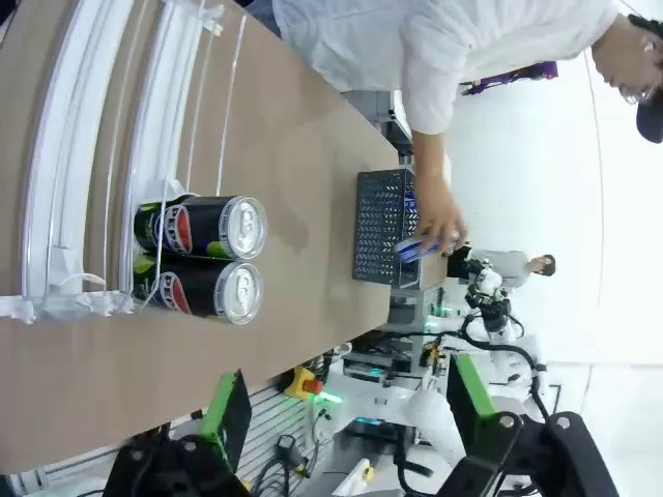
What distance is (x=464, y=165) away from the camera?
4114 millimetres

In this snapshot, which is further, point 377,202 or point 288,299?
point 377,202

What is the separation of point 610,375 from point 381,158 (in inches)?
162.17

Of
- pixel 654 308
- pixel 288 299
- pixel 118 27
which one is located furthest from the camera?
pixel 654 308

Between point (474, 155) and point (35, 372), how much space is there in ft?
14.55

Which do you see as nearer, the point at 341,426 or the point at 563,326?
the point at 341,426

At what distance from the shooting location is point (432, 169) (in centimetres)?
61.5

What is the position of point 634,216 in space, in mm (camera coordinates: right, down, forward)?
(3341, -415, 3190)

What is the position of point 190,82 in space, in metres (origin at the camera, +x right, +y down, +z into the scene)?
(-0.179, -0.218, 0.419)

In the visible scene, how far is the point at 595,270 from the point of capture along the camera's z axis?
3.44 m

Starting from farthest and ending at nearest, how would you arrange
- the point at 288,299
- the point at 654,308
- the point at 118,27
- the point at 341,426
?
the point at 654,308
the point at 341,426
the point at 288,299
the point at 118,27

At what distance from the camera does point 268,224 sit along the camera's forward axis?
1.995 feet

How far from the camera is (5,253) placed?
0.23 meters

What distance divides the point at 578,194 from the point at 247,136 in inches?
163.27

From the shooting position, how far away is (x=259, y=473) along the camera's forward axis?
2.739 ft

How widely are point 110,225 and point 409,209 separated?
71.2 centimetres

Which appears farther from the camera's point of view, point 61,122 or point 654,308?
point 654,308

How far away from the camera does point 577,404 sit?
11.472 ft

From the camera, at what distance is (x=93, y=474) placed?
1.374ft

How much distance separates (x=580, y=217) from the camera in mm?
3508

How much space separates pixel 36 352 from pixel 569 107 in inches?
187.05

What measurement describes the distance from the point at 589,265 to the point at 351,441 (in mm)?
3197

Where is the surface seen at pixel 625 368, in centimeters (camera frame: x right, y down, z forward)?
(335.0, 129.9, 322.8)
